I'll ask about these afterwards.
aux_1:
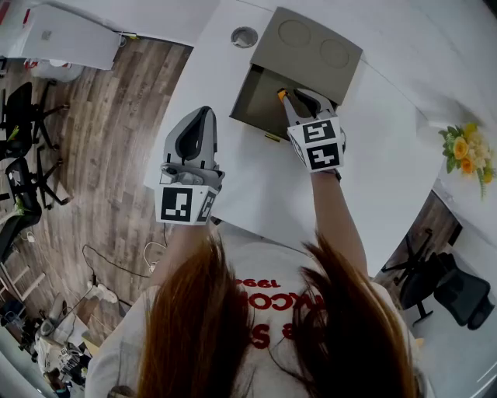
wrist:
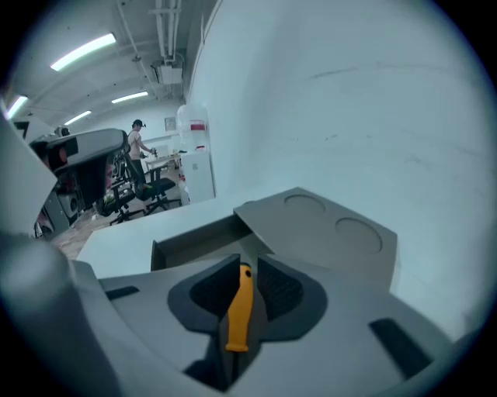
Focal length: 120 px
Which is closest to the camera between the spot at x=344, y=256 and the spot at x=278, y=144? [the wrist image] The spot at x=344, y=256
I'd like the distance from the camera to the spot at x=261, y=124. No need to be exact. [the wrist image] ~354 millimeters
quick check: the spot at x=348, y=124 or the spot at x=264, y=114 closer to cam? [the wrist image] The spot at x=348, y=124
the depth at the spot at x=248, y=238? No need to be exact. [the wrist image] ~199 millimeters
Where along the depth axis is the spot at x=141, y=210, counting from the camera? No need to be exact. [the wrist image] ~1568 millimeters
